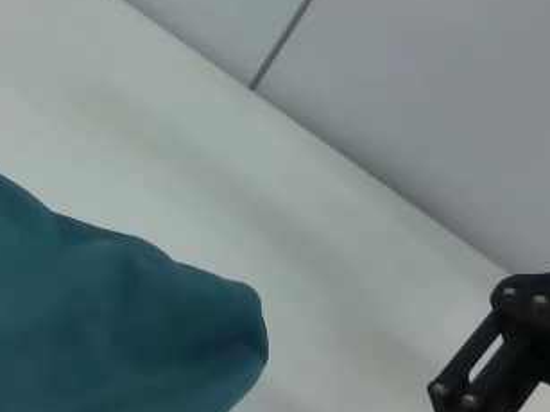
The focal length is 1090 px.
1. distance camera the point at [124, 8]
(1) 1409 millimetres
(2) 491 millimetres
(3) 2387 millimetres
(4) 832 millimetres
(4) 832 millimetres
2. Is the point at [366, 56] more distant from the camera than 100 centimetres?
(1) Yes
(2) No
(2) No
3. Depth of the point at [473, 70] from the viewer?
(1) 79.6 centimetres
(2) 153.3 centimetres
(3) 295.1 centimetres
(1) 79.6 centimetres
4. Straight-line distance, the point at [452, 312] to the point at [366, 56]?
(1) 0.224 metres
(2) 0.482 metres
(1) 0.224 metres
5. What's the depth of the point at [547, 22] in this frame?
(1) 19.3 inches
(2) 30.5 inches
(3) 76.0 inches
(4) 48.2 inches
(2) 30.5 inches
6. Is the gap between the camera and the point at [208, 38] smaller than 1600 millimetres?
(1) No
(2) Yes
(2) Yes
